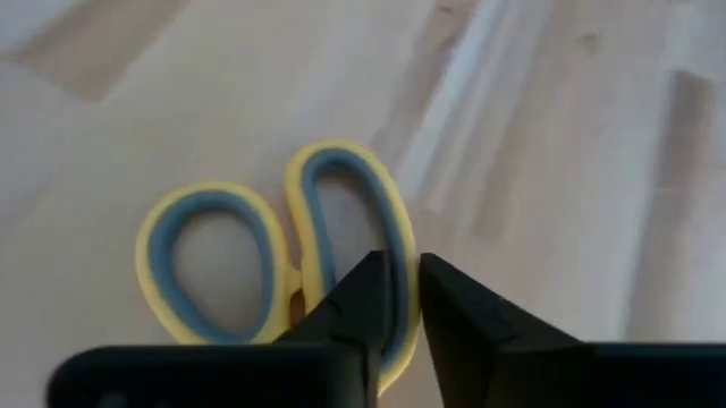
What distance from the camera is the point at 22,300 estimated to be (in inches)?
3.61

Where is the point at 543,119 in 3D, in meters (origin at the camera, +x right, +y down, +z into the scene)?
(0.063, -0.031, 0.133)

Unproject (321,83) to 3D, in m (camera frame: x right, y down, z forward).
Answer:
(-0.017, -0.041, 0.123)

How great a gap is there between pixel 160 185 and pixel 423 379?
9.2cm

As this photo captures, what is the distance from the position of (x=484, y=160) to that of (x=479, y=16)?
0.06m

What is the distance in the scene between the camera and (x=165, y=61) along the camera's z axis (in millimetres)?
117

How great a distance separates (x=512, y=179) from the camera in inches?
4.86

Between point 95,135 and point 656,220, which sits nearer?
point 95,135

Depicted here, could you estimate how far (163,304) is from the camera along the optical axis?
0.09m

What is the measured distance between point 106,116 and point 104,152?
0.01 meters

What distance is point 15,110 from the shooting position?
0.345 ft

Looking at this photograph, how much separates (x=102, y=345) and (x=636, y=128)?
185mm

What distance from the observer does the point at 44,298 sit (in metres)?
0.09

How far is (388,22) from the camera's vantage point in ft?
0.44

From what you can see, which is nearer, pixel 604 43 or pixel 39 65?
pixel 39 65

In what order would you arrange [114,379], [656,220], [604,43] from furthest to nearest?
[604,43], [656,220], [114,379]

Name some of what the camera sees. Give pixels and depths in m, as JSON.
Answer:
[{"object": "yellow-handled scissors", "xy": [272, 255], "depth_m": 0.096}]

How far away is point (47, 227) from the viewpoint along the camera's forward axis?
9.7 cm
